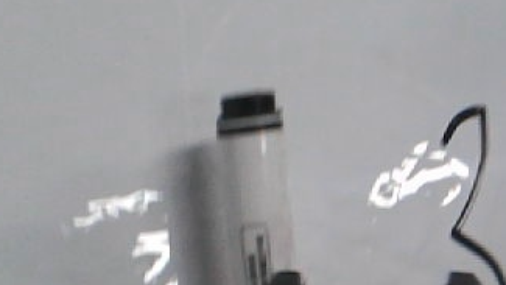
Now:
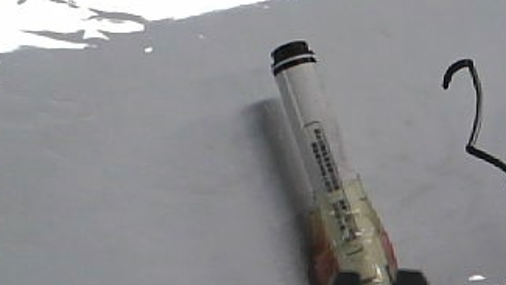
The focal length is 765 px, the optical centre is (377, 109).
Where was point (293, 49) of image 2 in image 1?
[254, 105]
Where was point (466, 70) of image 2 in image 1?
[475, 121]
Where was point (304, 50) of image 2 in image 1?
[269, 109]
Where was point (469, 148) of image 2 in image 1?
[454, 232]
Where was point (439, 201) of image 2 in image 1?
out of view
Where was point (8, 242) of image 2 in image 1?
out of view
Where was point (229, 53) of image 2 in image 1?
[163, 71]
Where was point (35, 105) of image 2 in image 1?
out of view
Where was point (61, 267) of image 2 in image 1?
out of view
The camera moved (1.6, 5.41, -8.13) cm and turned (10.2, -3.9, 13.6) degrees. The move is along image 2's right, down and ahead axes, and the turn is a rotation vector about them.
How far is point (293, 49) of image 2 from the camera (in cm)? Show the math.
Match in image 1: (254, 105)
Lens distortion: small
Corrected for the turn = (254, 105) rotated by (-10.2, 3.9, -13.6) degrees = (324, 264)
Disparity in y = 264 - 49 = 215 px
Pixels from centre = 264 - 109 = 155 px
Depth = (focal length * move down - pixels from centre * move ahead) / disparity = (765 * 5.41 - 155 * (-8.13)) / 215 = (4138.65 - (-1260.15)) / 215 = 5398.8 / 215 = 25.1 cm
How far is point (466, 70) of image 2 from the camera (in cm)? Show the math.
Match in image 1: (475, 121)
Lens distortion: small
Corrected for the turn = (475, 121) rotated by (-10.2, 3.9, -13.6) degrees = (547, 228)
Disparity in y = 228 - 70 = 158 px
Pixels from centre = 228 - 109 = 119 px
Depth = (focal length * move down - pixels from centre * move ahead) / disparity = (765 * 5.41 - 119 * (-8.13)) / 158 = (4138.65 - (-967.47)) / 158 = 5106.12 / 158 = 32.3 cm
